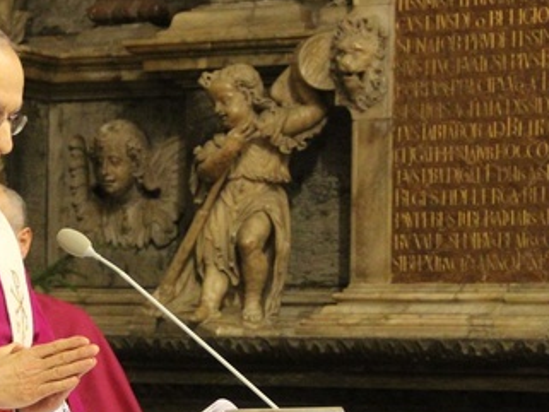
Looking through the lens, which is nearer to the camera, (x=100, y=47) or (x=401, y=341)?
(x=401, y=341)

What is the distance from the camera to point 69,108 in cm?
918

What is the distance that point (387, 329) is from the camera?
309 inches

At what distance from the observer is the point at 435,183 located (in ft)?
26.4

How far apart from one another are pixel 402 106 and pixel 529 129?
53 cm

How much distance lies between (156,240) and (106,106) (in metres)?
0.74

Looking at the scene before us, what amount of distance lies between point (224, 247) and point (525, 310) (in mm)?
1261

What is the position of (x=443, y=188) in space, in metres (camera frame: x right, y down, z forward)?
(0.68, -0.07, 8.03)

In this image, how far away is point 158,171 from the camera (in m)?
8.87

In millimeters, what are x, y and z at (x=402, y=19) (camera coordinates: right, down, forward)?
(516, -752, 8140)

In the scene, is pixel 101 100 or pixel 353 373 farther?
pixel 101 100

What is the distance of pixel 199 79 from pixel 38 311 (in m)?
3.70

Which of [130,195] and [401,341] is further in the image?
[130,195]

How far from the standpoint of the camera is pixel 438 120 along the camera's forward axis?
26.4 feet

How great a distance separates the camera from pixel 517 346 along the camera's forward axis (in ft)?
24.2

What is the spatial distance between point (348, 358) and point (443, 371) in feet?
1.22

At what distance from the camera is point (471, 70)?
8011 mm

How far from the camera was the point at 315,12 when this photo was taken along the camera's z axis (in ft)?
27.7

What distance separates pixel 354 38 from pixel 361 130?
0.38 meters

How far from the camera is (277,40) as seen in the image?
8.28 m

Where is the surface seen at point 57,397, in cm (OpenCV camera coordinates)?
(-46, 40, 417)
